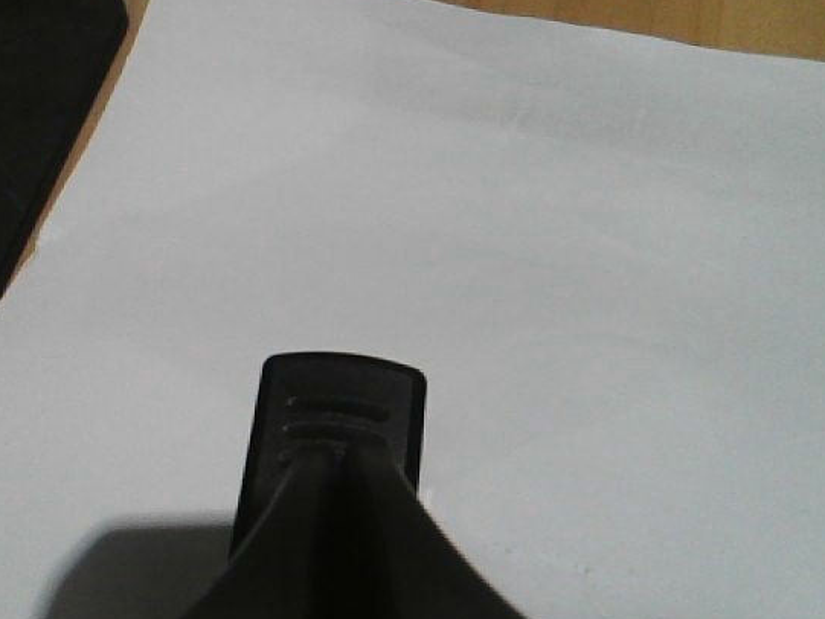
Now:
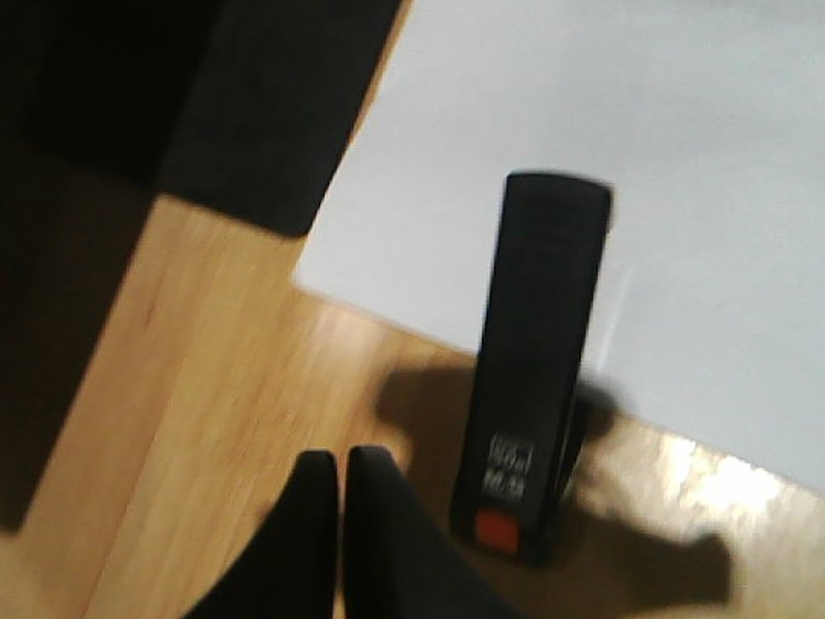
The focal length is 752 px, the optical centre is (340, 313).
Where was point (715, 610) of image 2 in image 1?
out of view
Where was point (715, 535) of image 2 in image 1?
out of view
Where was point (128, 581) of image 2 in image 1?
out of view
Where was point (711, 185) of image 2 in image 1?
[547, 372]
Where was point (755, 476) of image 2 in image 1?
out of view
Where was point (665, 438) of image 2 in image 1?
out of view
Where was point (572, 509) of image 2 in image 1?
out of view
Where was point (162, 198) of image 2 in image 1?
out of view
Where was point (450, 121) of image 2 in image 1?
[159, 284]
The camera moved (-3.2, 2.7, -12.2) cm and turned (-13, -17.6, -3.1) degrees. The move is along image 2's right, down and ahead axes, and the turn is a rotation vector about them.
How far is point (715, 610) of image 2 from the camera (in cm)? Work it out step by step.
Match in image 1: out of view, so can't triangulate
Depth by eye ≈ 26.8 cm
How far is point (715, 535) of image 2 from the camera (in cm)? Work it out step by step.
Match in image 1: out of view, so can't triangulate
Depth by eye ≈ 27.1 cm
